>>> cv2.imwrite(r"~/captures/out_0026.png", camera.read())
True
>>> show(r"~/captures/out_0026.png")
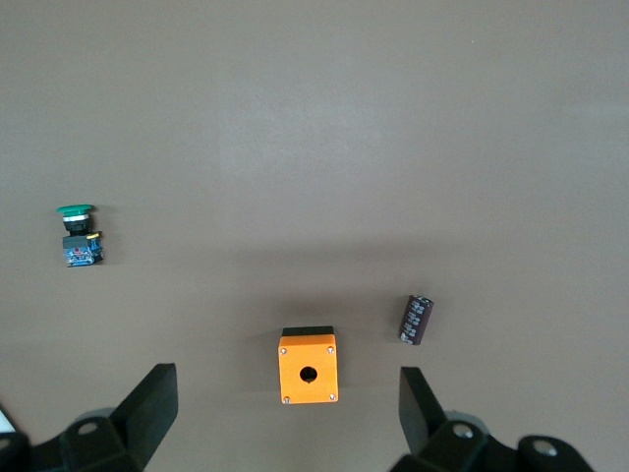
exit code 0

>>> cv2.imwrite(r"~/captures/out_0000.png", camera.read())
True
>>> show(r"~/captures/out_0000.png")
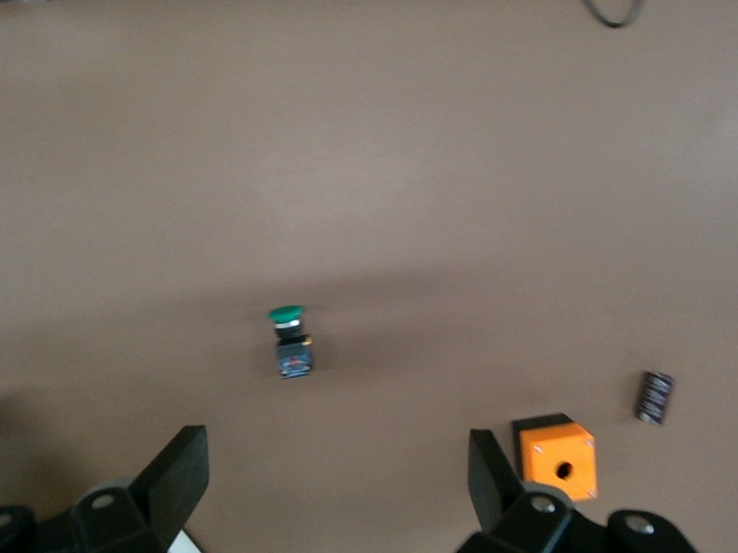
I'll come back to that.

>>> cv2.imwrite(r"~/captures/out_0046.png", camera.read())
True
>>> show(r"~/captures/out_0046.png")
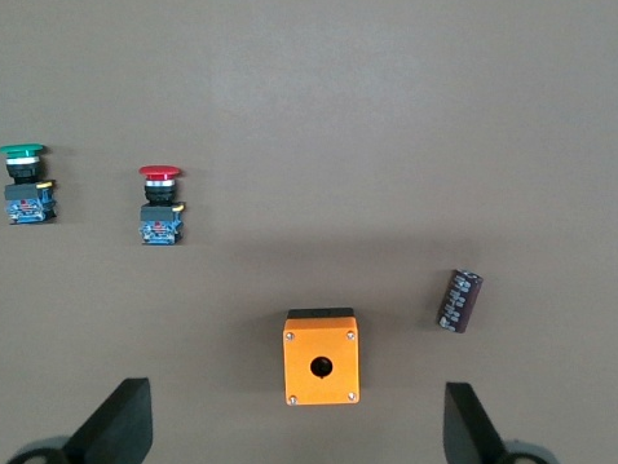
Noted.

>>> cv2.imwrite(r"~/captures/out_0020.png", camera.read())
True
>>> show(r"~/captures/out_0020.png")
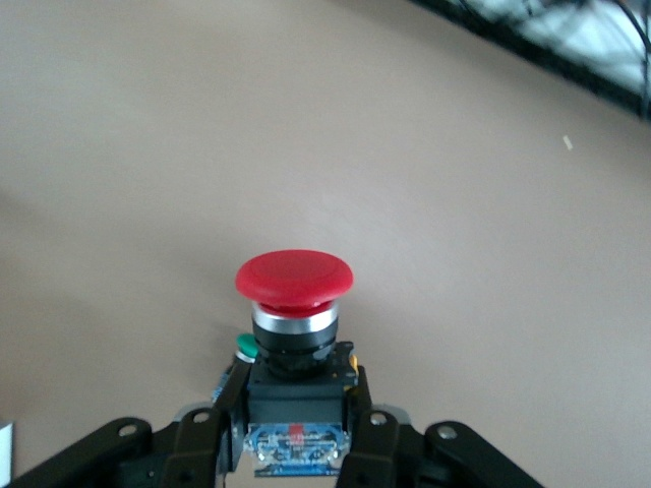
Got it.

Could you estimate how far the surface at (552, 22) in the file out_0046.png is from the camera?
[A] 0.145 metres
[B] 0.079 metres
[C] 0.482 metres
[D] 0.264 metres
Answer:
C
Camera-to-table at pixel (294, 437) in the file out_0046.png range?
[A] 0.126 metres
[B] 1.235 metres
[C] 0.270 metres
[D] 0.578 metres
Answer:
D
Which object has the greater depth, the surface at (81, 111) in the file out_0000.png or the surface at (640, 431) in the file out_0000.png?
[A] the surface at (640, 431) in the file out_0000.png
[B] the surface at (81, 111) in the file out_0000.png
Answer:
A
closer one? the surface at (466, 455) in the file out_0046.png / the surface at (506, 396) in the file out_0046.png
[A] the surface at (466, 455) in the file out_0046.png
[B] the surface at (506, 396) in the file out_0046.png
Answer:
A
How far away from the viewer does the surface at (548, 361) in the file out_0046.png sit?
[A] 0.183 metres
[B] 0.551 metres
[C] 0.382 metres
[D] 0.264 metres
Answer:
B
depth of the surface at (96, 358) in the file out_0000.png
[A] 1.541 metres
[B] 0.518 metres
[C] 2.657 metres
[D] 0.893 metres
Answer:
B
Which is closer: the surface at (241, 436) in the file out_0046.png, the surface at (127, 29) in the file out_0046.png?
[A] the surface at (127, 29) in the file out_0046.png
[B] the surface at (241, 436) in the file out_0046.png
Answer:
A
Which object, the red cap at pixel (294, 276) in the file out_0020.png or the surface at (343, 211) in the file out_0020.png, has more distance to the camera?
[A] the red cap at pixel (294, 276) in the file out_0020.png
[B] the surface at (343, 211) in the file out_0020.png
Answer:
B
